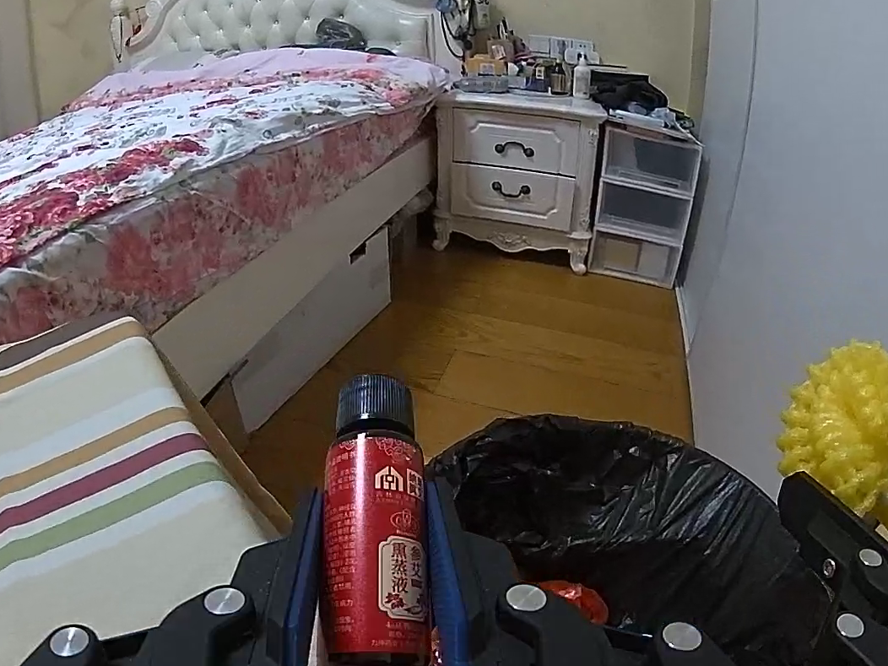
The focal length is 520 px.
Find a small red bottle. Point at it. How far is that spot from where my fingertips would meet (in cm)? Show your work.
Where the fingertips would meet: at (372, 508), depth: about 13.1 cm
Small red bottle: at (372, 596), depth: about 9.2 cm
Ahead = object depth - fingertip depth = 9.2 - 13.1 = -3.9 cm
Right of the fingertips: about 0.0 cm
Down from the fingertips: about 0.7 cm
Straight-line distance = sqrt(ahead^2 + right^2 + down^2) = sqrt((-3.9)^2 + 0.0^2 + 0.7^2) = 4.0 cm
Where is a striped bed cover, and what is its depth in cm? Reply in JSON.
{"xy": [53, 485], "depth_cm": 19.2}
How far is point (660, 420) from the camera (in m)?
1.079
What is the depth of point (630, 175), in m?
1.416
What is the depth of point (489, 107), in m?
1.424
